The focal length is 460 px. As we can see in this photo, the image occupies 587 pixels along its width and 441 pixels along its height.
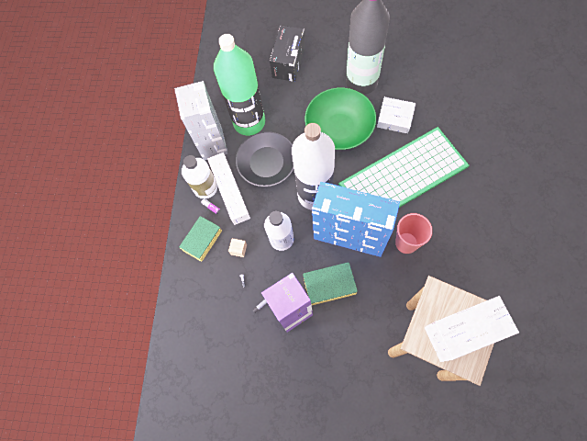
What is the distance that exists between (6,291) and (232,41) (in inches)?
57.60

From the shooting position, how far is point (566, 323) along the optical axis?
3.332 feet

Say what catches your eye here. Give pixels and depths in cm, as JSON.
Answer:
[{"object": "sponge", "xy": [201, 238], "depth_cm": 110.4}, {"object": "box", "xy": [353, 219], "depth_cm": 90.8}, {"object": "cup", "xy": [413, 232], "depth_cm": 108.9}, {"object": "block", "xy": [238, 247], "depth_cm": 108.7}]

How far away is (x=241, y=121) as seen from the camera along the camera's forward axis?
1.16 metres

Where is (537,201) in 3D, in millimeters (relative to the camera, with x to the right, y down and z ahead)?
(591, -46, 1113)

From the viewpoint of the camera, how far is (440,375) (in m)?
0.97

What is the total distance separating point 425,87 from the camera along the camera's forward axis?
123.8cm

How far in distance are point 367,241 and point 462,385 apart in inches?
14.56

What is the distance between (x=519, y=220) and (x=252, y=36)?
2.891ft

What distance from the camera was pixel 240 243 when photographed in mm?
1089

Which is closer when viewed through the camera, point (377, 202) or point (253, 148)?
point (377, 202)

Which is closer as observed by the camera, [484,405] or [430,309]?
[430,309]

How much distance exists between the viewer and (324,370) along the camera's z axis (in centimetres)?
101.4

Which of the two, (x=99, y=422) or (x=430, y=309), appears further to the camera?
(x=99, y=422)

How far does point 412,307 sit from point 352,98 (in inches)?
22.01

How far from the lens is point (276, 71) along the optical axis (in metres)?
1.24

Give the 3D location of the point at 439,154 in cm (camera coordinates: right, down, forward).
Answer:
(36.9, -16.5, 115.5)

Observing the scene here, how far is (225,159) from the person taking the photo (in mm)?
1160
